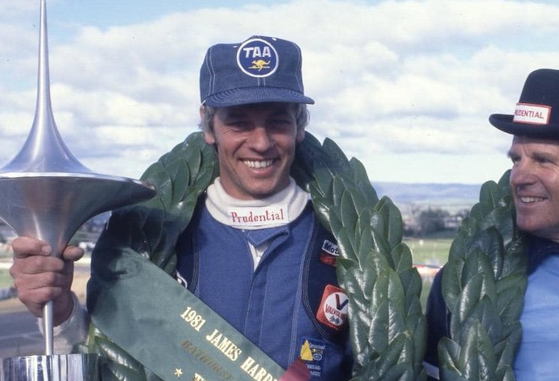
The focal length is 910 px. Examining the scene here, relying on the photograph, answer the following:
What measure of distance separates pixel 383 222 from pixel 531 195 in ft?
1.43

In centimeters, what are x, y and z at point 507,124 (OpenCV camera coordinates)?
(67, -20, 266)

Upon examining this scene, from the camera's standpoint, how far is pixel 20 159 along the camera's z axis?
2.25 m

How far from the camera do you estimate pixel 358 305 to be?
8.14 ft

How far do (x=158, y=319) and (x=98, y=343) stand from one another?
0.65ft

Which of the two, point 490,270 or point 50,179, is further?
point 490,270

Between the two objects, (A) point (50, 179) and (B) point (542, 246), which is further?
(B) point (542, 246)

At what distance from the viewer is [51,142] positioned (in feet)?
7.60

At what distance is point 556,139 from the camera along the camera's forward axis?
2602 millimetres

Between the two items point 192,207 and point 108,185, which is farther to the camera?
point 192,207

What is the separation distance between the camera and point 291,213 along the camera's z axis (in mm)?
2589

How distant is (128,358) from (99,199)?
54 centimetres

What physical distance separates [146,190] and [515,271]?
1.07 meters

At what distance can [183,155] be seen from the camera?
9.26ft

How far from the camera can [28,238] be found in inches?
88.3

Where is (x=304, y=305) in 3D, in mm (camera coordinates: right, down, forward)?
(67, 317, 2493)

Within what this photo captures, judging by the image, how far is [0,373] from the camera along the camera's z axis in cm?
225

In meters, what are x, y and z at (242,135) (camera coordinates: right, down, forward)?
(-0.10, -0.15, 2.50)

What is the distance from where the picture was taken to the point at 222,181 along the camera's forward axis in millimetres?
2633

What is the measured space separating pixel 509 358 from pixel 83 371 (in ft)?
3.69

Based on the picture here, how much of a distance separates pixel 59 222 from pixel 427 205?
62.9 meters
